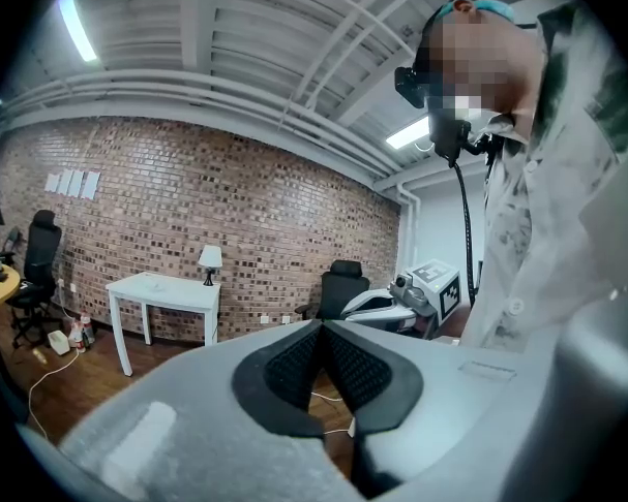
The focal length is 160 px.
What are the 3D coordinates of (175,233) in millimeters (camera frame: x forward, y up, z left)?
(1192, 153, 1311)

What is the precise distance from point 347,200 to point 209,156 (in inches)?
69.26

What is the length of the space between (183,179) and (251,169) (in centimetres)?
70.7

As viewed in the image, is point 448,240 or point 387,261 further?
point 387,261

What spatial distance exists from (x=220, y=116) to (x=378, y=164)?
205.1 centimetres

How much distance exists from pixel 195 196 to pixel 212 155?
475 millimetres

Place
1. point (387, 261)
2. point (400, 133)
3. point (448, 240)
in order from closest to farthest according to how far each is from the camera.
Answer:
point (400, 133) < point (448, 240) < point (387, 261)

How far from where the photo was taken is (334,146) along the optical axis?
1.81m

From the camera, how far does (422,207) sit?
213.4cm

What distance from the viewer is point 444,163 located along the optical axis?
1368 millimetres

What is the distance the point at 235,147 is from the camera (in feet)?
4.55

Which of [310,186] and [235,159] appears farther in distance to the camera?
[310,186]

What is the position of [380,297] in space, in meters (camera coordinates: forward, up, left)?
(0.234, -0.076, -0.106)

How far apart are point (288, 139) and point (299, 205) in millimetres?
838

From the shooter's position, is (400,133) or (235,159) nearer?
(400,133)

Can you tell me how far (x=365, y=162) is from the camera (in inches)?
79.16

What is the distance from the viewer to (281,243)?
1.69 m

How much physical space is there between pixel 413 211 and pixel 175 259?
3.22 meters

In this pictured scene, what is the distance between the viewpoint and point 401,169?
1875 millimetres

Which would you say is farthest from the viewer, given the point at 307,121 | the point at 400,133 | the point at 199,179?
the point at 307,121

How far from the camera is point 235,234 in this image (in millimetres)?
1465

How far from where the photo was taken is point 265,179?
156.8 centimetres

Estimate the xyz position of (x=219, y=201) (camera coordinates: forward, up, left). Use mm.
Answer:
(1373, 483, 935)
